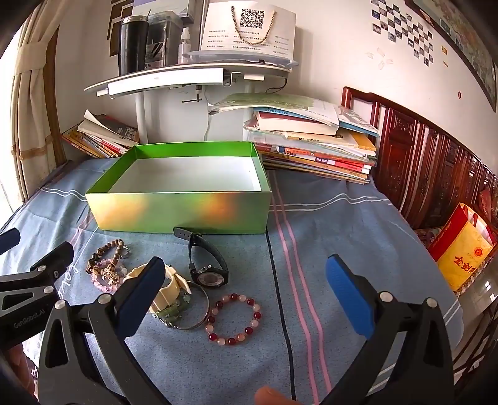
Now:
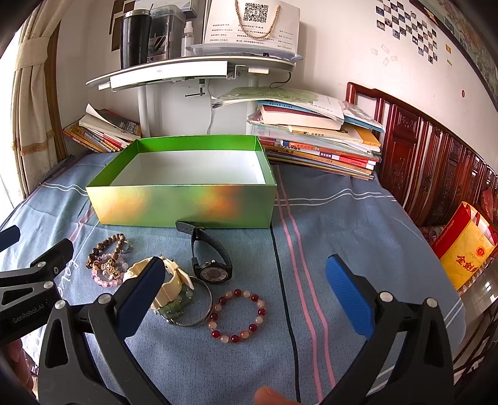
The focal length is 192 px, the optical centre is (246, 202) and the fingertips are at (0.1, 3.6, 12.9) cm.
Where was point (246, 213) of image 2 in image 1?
[242, 219]
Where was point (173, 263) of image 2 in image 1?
[171, 268]
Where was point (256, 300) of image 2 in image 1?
[251, 304]
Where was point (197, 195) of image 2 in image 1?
[193, 202]
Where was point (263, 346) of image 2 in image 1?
[259, 348]
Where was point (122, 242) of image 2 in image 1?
[121, 247]
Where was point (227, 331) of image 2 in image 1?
[223, 333]
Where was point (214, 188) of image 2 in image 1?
[210, 194]
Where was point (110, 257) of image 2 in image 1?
[110, 262]
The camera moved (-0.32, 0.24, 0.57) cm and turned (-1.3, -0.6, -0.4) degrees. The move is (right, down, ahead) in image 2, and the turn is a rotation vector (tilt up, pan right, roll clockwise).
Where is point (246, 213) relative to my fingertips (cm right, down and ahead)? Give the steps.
In image 1: (242, 219)
Lens distortion: small
Without the rotation = (242, 219) rotated by (1.3, 0.6, 0.4) degrees = (244, 215)
Disparity in x = 244 − 246 = -2 px, too small to triangulate
Depth ≈ 25.1 cm
Right of the camera = (x − centre x) × depth ÷ focal length = (246 − 246) × 25.1 ÷ 192 = 0.0 cm
Down from the camera = (y − centre y) × depth ÷ focal length = (213 − 202) × 25.1 ÷ 192 = 1.4 cm
From the fingertips = (right, down, depth) − fingertips = (0.0, 1.4, 25.1) − (0.1, 3.6, 12.9) = (-0.1, -2.2, 12.2) cm
Would closing now pinch that exact spot? no
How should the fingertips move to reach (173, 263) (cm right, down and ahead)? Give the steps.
In image 1: (171, 268)
Lens distortion: too large to triangulate
Depth ≈ 17.7 cm
Right of the camera ≈ -7.3 cm
Down from the camera ≈ 6.1 cm
From the fingertips = (right, down, depth) − fingertips = (-7.3, 6.1, 17.7) − (0.1, 3.6, 12.9) = (-7.4, 2.5, 4.8) cm
Would closing now pinch that exact spot? no
